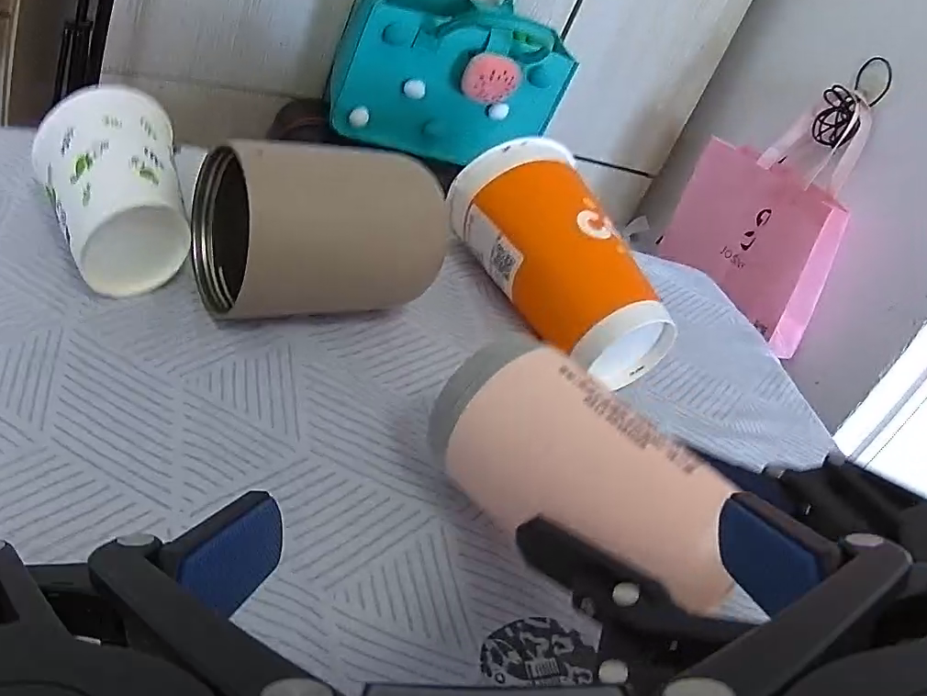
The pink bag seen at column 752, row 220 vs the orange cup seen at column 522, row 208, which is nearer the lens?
The orange cup.
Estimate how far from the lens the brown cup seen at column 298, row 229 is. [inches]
Estimated at 10.0 in.
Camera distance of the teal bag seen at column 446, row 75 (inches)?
Maybe 31.6 in.
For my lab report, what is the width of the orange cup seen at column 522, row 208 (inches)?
My estimate is 2.6 in.
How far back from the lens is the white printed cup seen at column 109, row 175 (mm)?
Maybe 239 mm.
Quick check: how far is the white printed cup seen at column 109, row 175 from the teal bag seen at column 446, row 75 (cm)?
Somewhere around 62.9 cm.
